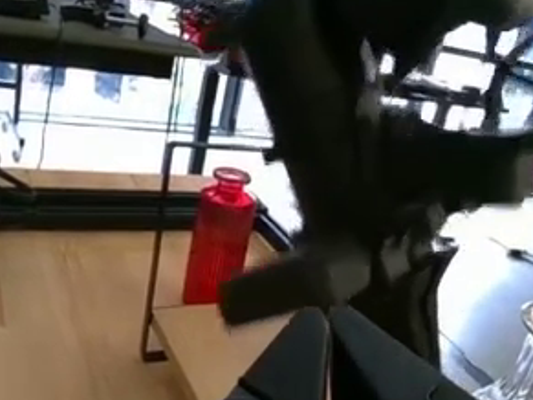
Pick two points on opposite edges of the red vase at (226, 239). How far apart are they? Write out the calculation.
True size ~ 5.2 cm
Endpoints: (192, 232), (248, 244)
Size in pixels = sqrt((248 - 192)**2 + (244 - 232)**2) = 57 px
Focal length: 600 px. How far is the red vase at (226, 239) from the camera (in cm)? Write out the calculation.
Depth = focal length * true size / size in pixels = 600 * 5.2 / 57 = 54.7 cm
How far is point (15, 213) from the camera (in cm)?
63.0
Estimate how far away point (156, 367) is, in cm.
47.4
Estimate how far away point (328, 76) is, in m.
0.256
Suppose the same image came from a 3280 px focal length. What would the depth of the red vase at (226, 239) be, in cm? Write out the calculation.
Depth = focal length * true size / size in pixels = 3280 * 5.2 / 57 = 299.2 cm
